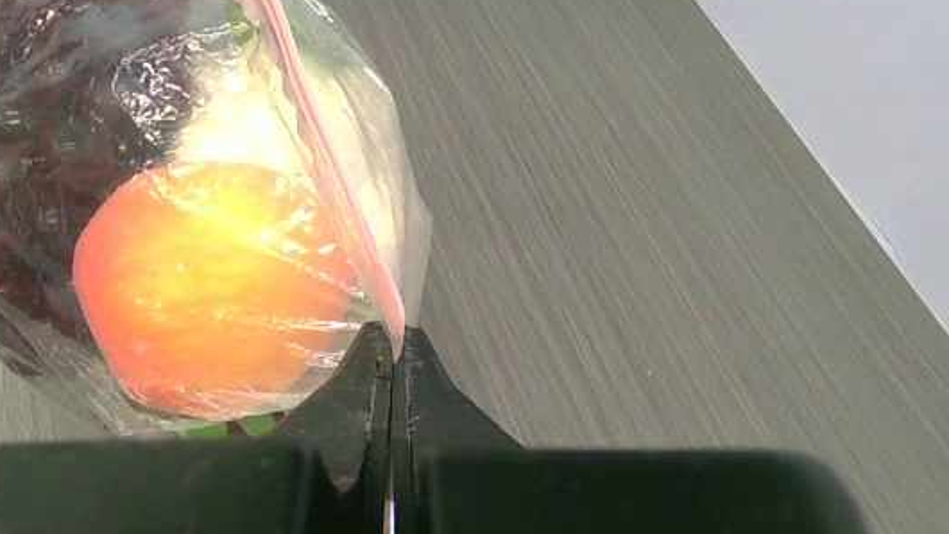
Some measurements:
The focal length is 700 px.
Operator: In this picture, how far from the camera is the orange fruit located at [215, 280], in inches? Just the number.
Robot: 6.8
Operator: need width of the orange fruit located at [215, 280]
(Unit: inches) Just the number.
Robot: 2.6
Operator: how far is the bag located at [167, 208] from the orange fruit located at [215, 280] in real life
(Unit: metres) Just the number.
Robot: 0.023
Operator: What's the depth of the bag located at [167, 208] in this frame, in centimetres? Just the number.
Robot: 17.7
